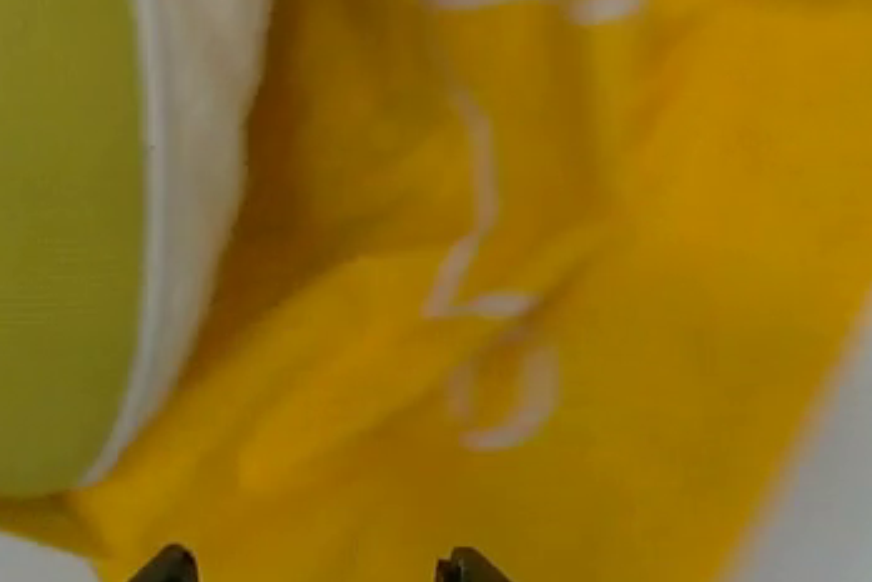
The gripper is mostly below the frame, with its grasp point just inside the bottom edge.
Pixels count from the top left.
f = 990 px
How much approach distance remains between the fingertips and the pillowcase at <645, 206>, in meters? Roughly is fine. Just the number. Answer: 0.14
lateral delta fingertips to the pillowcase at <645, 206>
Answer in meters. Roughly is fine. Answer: right by 0.09
